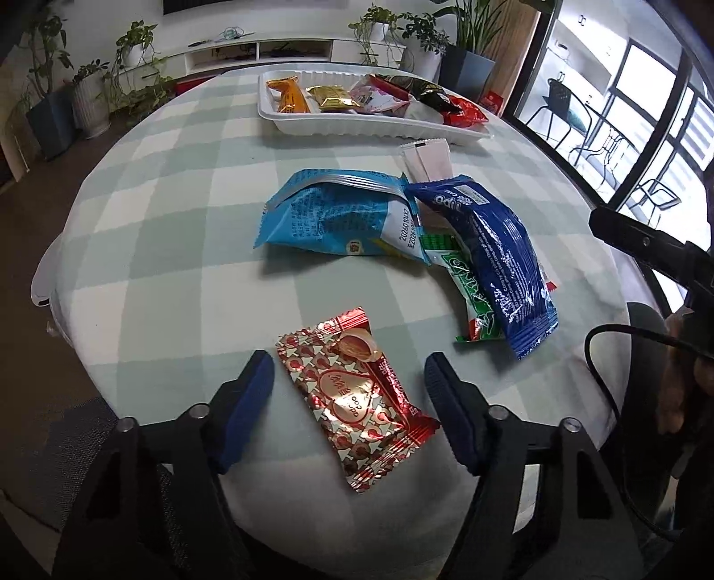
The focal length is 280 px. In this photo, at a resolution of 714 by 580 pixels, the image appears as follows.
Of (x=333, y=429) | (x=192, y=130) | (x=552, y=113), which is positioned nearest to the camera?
(x=333, y=429)

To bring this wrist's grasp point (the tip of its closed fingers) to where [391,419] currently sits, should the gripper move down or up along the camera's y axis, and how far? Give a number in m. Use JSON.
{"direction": "down", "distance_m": 0.019}

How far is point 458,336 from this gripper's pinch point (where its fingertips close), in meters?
0.06

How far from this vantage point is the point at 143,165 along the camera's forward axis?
7.73 inches

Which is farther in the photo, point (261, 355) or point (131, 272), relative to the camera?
point (131, 272)

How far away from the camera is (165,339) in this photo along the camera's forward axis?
11.9 cm

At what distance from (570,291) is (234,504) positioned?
27.5 cm

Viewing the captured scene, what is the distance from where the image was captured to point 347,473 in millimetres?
92

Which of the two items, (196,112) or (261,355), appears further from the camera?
(196,112)

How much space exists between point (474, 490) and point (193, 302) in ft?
0.58

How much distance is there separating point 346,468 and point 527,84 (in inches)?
118.40

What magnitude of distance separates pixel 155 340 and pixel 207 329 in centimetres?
3.2

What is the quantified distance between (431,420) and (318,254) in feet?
0.36

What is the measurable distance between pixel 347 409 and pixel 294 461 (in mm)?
34

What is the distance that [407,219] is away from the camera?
0.15 metres

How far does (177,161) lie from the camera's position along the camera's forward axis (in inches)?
7.92

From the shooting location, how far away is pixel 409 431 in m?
0.10

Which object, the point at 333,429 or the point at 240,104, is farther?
the point at 240,104

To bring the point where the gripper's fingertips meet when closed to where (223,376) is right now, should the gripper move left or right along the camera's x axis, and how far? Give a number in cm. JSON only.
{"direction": "left", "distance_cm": 5.8}

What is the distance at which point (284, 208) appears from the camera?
13.7cm

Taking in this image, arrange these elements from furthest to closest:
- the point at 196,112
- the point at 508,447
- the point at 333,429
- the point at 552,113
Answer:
1. the point at 552,113
2. the point at 196,112
3. the point at 333,429
4. the point at 508,447

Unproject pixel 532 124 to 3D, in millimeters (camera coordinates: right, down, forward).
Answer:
(1889, -1650, 1976)

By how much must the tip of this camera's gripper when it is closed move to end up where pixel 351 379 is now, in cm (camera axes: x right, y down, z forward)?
(0.2, 0.4, -2.1)

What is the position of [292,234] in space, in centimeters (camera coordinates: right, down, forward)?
(-2.8, -2.6, 13.6)

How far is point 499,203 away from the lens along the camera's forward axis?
14.7cm

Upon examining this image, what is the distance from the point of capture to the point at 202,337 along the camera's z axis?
0.407 ft

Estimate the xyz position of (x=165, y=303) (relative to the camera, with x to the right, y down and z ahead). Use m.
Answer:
(-0.102, 0.010, 0.130)
